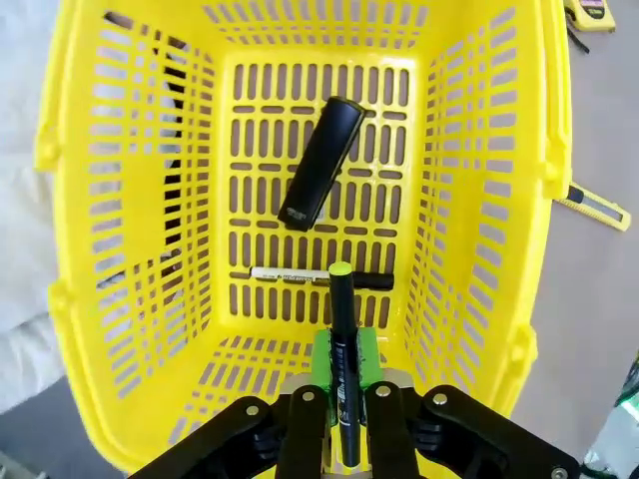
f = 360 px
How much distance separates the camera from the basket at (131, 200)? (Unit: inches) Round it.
9in.
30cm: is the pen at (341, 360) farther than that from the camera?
No.
